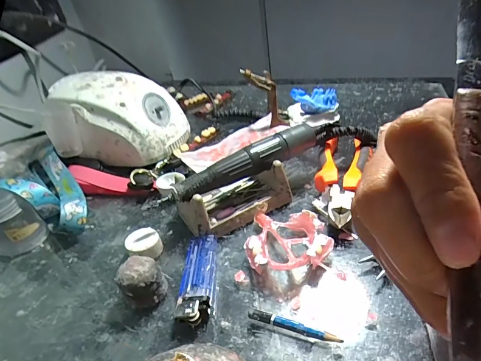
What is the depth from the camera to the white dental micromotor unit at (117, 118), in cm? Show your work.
Edges: (44, 114), (189, 123)
Actual size across the line of sight ≈ 17.2 cm
Apparent size = √((189 - 44)² + (123 - 114)²) = 145 px
Focal length ≈ 340 px
Depth = focal length · actual size / apparent size = 340 · 17.2 / 145 = 40.3 cm
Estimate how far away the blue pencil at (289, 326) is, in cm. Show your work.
Edges: (249, 312), (342, 342)
Actual size across the line of sight ≈ 6.8 cm
Apparent size = √((342 - 249)² + (342 - 312)²) = 98 px
Depth = focal length · actual size / apparent size = 340 · 6.8 / 98 = 23.6 cm
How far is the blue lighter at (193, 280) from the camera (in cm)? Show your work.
Edges: (207, 235), (192, 326)
Actual size across the line of sight ≈ 7.3 cm
Apparent size = √((207 - 192)² + (326 - 235)²) = 92 px
Depth = focal length · actual size / apparent size = 340 · 7.3 / 92 = 27.0 cm
